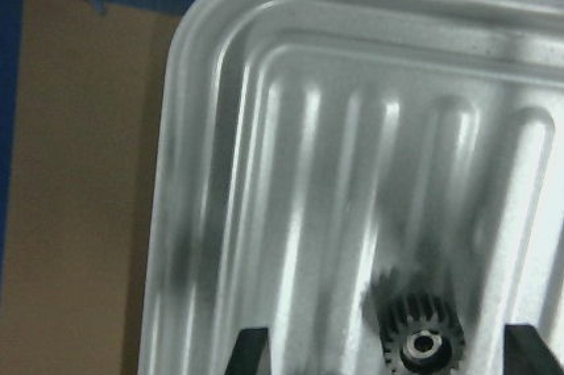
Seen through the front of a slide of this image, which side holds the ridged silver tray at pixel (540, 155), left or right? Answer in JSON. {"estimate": "right"}
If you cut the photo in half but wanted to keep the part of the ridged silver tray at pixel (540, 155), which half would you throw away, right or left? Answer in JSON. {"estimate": "left"}
